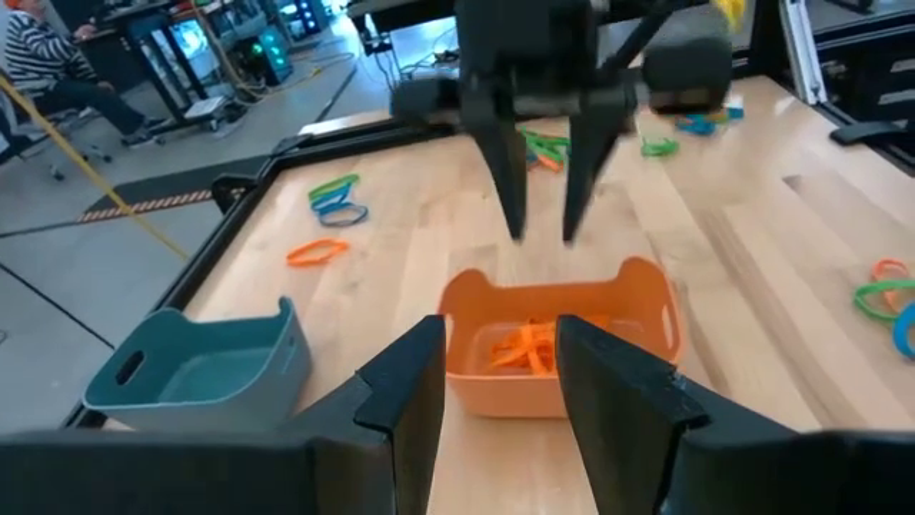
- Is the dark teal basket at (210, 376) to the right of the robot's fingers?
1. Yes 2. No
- 2. No
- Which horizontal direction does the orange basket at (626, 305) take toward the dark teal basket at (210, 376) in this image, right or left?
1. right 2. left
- 2. left
